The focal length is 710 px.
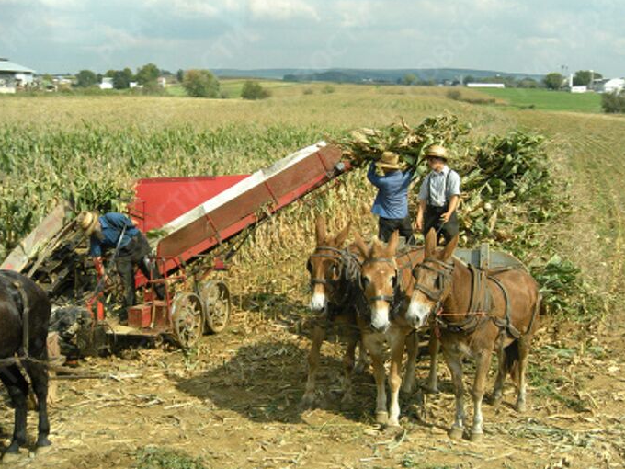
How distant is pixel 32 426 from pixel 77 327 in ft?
4.82

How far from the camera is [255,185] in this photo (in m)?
10.0

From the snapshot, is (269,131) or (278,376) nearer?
(278,376)

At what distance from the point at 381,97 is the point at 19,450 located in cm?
5262

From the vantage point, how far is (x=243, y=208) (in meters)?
10.0

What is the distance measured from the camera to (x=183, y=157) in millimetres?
17150

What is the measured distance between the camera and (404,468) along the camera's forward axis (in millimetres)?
6435

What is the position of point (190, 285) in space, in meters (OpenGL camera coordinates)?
(-1.98, -0.83, -11.61)

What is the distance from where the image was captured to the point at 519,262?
8.49m

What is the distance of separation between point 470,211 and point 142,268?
16.3 ft

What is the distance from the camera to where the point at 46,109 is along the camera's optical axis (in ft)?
118

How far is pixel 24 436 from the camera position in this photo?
277 inches

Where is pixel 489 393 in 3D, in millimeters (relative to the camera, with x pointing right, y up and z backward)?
(2077, -1861, -8312)

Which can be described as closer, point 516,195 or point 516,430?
point 516,430

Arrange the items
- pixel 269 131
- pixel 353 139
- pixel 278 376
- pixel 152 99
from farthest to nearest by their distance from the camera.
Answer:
1. pixel 152 99
2. pixel 269 131
3. pixel 353 139
4. pixel 278 376

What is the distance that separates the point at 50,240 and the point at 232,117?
90.2 feet

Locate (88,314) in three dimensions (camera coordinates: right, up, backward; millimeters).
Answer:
(-2796, -993, -8943)

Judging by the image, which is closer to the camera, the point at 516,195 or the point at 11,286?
the point at 11,286

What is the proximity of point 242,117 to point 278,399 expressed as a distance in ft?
94.3

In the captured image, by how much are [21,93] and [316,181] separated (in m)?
47.8

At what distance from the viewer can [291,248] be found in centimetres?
1438

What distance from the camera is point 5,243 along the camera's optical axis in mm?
11300

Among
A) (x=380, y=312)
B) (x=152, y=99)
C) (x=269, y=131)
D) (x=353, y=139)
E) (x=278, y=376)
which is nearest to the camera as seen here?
(x=380, y=312)
